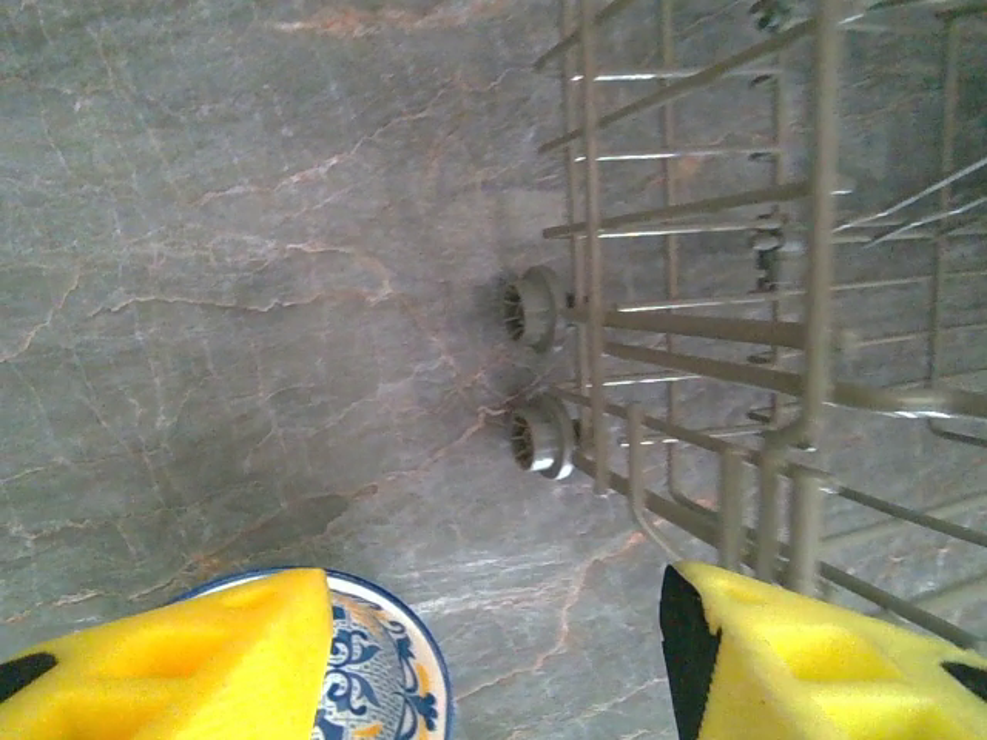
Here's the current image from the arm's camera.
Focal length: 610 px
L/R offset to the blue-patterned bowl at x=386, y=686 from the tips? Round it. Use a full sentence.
I need to move sideways to line up with the blue-patterned bowl at x=386, y=686, and the move is 4 cm left.
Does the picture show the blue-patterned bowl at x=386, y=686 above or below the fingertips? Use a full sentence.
In the picture, the blue-patterned bowl at x=386, y=686 is below the fingertips.
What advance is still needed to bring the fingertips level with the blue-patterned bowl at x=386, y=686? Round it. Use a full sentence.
Measured along the approach axis, the fingertips are short of the blue-patterned bowl at x=386, y=686 by 9 cm.
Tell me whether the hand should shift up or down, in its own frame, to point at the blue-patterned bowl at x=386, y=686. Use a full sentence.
To aim directly at the blue-patterned bowl at x=386, y=686, the end effector must shift, in its own frame, down.
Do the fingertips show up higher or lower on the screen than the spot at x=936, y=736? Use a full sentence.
In the shot, the fingertips appear higher than the spot at x=936, y=736.
